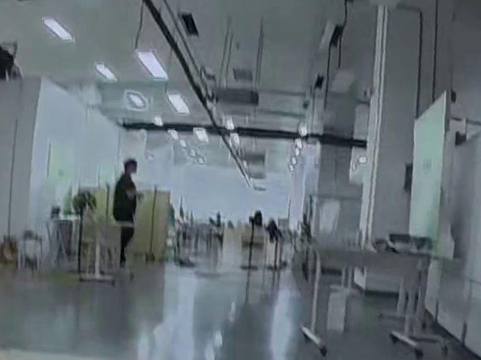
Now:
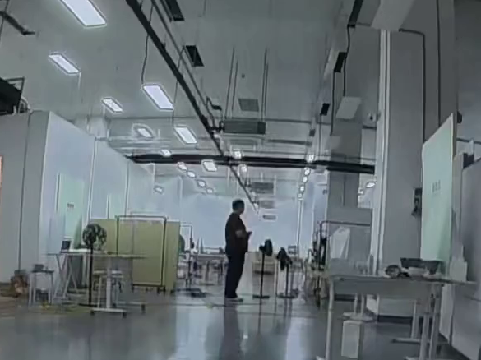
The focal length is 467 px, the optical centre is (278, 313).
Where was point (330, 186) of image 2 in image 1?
[322, 160]
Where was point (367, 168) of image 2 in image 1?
[360, 143]
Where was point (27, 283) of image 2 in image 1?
[16, 250]
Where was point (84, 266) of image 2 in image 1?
[73, 233]
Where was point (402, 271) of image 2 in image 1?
[389, 246]
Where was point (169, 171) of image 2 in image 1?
[161, 139]
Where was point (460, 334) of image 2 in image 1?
[445, 310]
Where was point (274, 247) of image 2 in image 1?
[264, 219]
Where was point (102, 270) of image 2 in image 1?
[91, 238]
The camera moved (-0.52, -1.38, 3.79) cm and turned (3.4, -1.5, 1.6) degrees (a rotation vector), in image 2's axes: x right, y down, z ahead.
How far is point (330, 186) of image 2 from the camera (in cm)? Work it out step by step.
Same point in image 1: (322, 160)
Lens distortion: too large to triangulate
Depth by eye ≈ 706.0 cm
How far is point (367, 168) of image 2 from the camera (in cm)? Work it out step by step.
Same point in image 1: (360, 143)
Lens distortion: too large to triangulate
Depth by eye ≈ 697.3 cm
